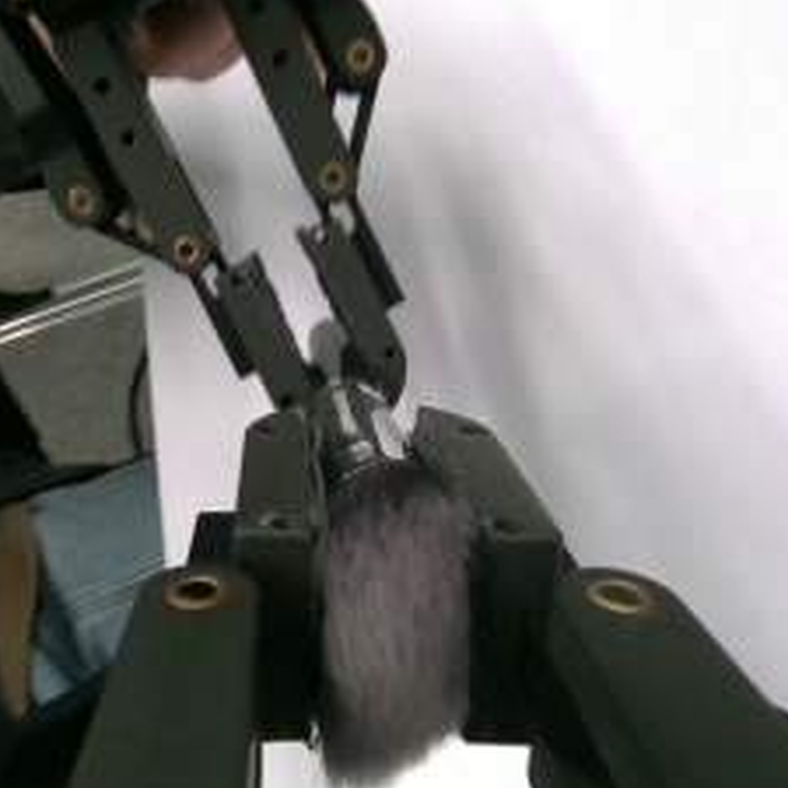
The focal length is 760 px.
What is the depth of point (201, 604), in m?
0.08
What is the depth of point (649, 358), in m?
0.23
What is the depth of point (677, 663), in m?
0.07
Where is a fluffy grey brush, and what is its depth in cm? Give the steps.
Position in the image: (394, 551)
Endpoints: (318, 580), (465, 578)
Apparent size = √((465 − 318)² + (580 − 578)²) = 147 px
True size ≈ 1.7 cm
Distance = focal length × true size / apparent size = 760 × 1.7 / 147 = 8.8 cm
